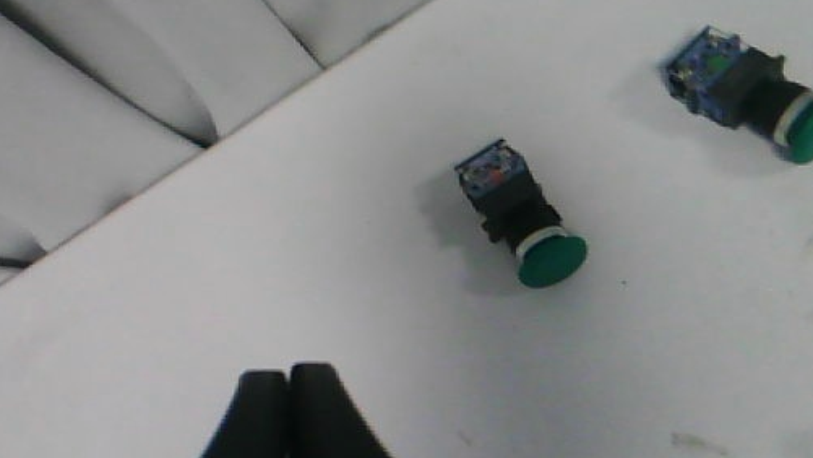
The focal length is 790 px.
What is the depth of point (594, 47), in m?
0.47
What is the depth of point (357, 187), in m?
0.50
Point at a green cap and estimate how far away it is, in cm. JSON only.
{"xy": [552, 259], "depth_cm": 41.0}
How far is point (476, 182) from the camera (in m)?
0.44
